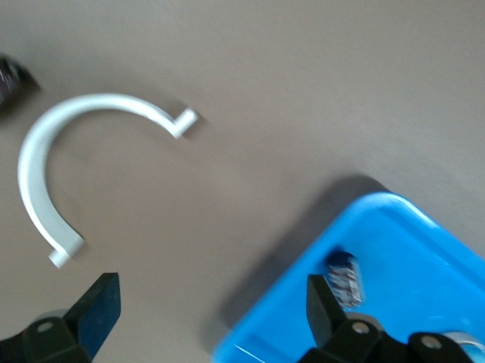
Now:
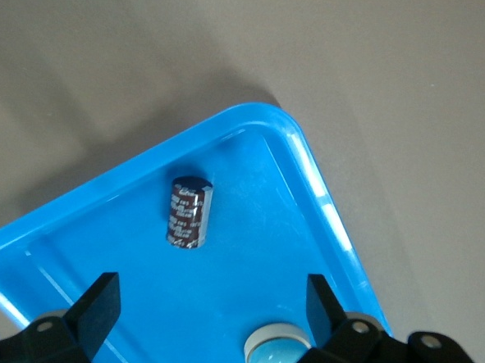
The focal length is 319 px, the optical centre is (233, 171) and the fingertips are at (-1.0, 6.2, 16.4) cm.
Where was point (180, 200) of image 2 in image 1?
[335, 275]
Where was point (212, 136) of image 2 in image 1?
[345, 226]
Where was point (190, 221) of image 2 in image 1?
[349, 287]
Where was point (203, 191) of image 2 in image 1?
[350, 263]
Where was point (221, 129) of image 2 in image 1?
[350, 219]
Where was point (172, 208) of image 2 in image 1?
[333, 282]
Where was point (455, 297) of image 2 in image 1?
out of view
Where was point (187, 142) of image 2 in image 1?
[328, 237]
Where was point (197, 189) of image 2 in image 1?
[345, 263]
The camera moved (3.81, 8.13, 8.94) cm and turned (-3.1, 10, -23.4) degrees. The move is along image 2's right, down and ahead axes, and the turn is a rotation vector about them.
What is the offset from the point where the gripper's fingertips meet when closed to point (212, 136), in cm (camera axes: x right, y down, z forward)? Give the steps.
Match in image 1: (345, 226)
Lens distortion: small
Without the rotation = (345, 226) rotated by (3.1, -10, 23.4) degrees = (260, 234)
Disparity in y = 234 - 136 = 98 px
Pixels from centre = 234 - 171 = 63 px
Depth = (focal length * move down - pixels from centre * move ahead) / disparity = (319 * 8.13 - 63 * 8.94) / 98 = (2593.47 - 563.22) / 98 = 2030.25 / 98 = 20.7 cm
Right of the camera = (x - centre x) * depth / focal length = (212 - 233) * 20.7 / 319 = -1.4 cm
Down from the camera = (y - centre y) * depth / focal length = (136 - 171) * 20.7 / 319 = -2.3 cm
From the fingertips = (right, down, depth) - fingertips = (-1.4, -2.3, 20.7) - (-1.0, 6.2, 16.4) = (-0.4, -8.5, 4.3) cm
Between the fingers? no
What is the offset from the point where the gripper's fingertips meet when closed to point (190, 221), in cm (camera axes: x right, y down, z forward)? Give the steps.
Match in image 1: (349, 287)
Lens distortion: small
Without the rotation = (349, 287) rotated by (3.1, -10, 23.4) degrees = (241, 288)
Disparity in y = 288 - 221 = 67 px
Pixels from centre = 288 - 171 = 117 px
Depth = (focal length * move down - pixels from centre * move ahead) / disparity = (319 * 8.13 - 117 * 8.94) / 67 = (2593.47 - 1045.98) / 67 = 1547.49 / 67 = 23.1 cm
Right of the camera = (x - centre x) * depth / focal length = (190 - 233) * 23.1 / 319 = -3.1 cm
Down from the camera = (y - centre y) * depth / focal length = (221 - 171) * 23.1 / 319 = 3.6 cm
From the fingertips = (right, down, depth) - fingertips = (-3.1, 3.6, 23.1) - (-1.0, 6.2, 16.4) = (-2.1, -2.6, 6.7) cm
Between the fingers? no
